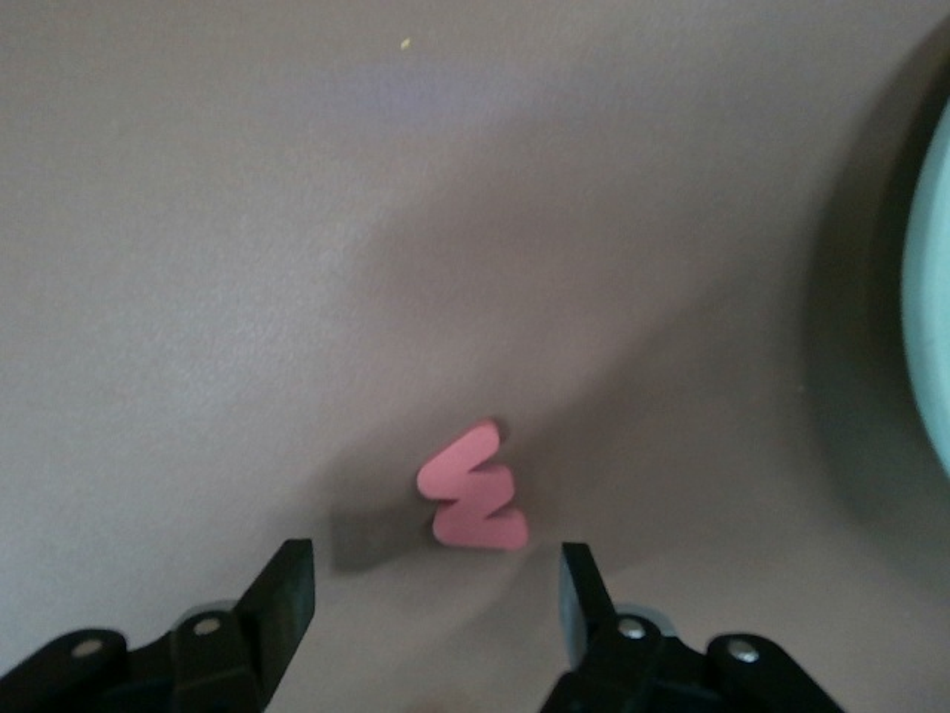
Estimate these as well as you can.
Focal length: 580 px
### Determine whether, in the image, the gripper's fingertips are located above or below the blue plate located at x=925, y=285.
Below.

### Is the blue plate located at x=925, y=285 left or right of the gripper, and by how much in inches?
4.2 inches right.

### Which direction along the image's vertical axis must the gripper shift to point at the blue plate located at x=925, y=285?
Up.

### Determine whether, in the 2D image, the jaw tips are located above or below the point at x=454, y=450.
Below.

